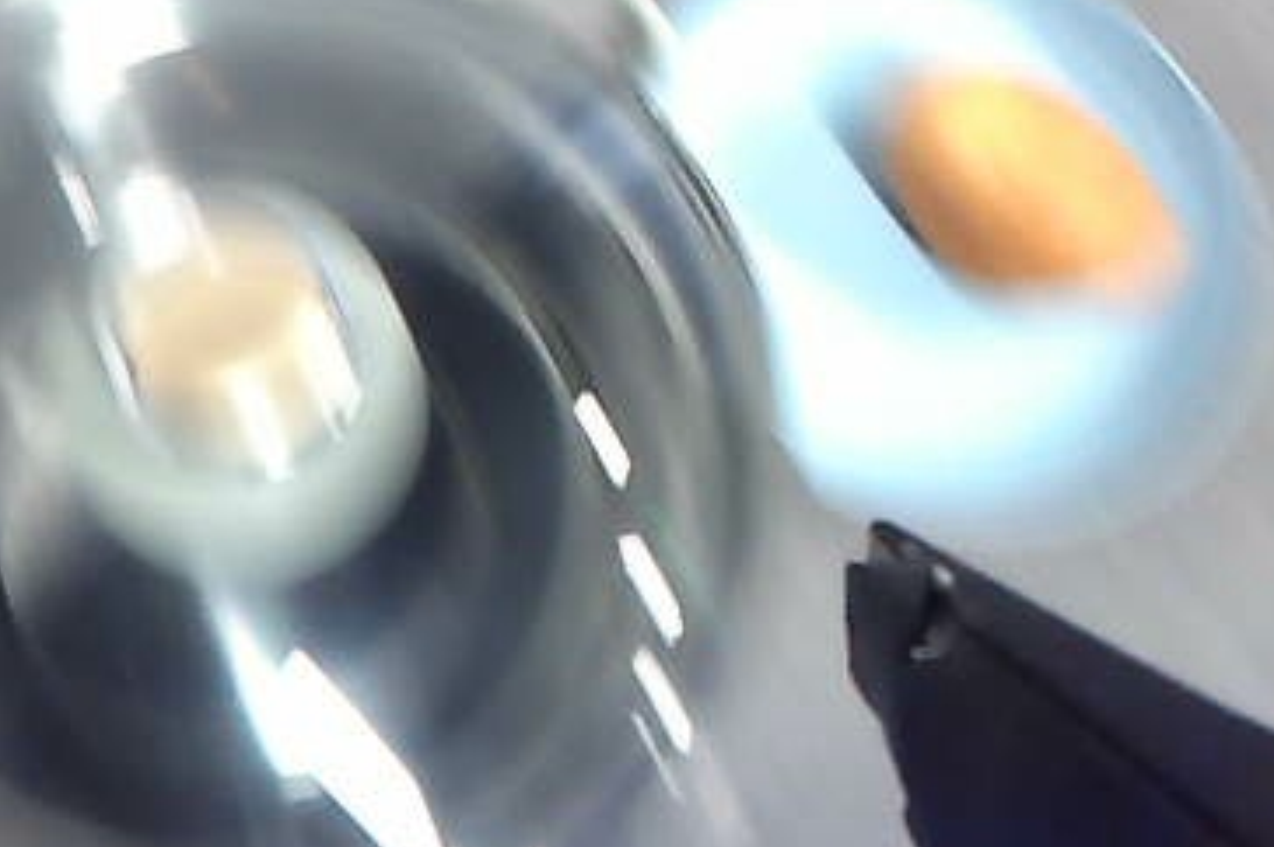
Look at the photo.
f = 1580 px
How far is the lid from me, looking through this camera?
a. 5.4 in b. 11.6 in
b
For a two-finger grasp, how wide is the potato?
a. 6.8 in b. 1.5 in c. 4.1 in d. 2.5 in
d
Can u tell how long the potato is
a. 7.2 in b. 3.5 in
b
